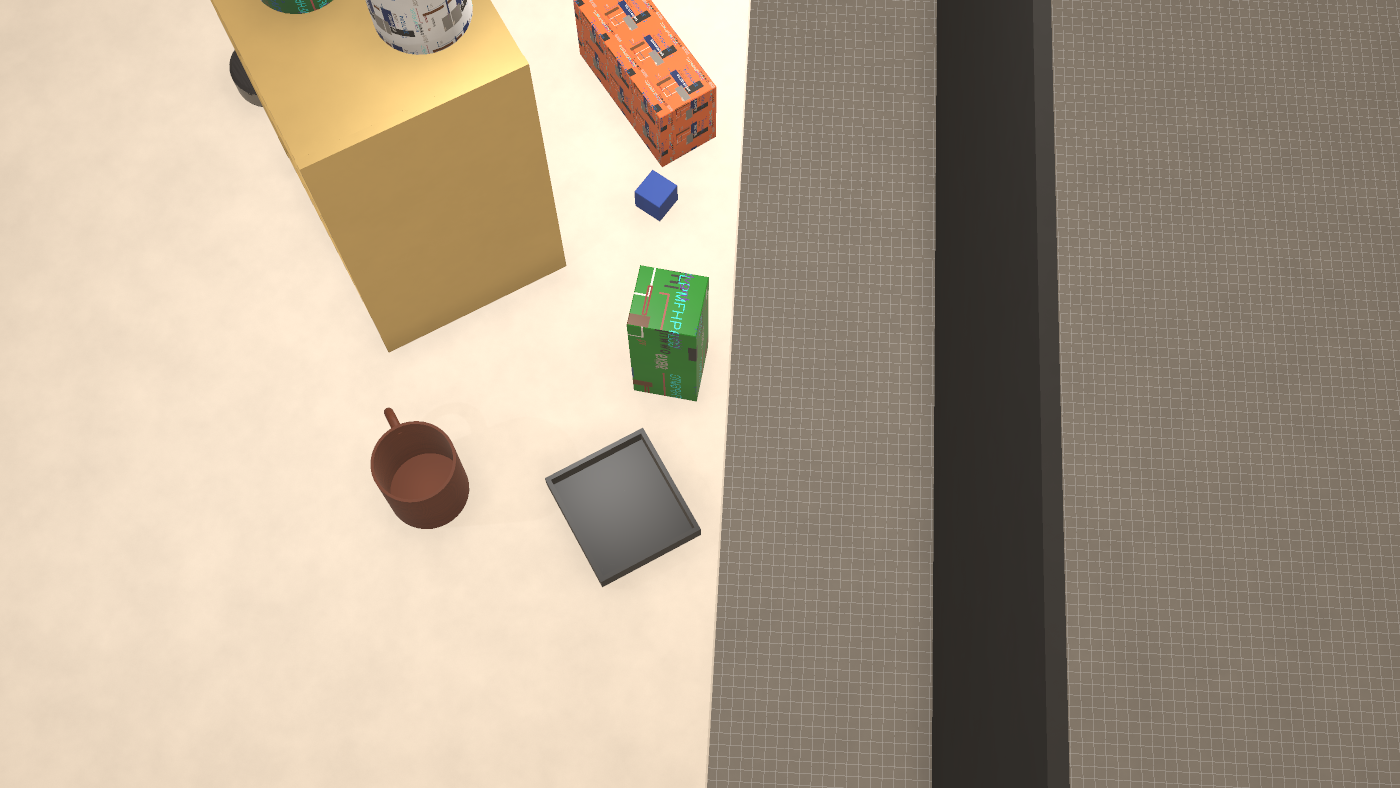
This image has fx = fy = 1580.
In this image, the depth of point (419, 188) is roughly 1.5 meters.
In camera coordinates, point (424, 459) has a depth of 1.7 meters.
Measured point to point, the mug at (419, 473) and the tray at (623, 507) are 0.2 meters apart.
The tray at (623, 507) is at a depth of 1.7 meters.
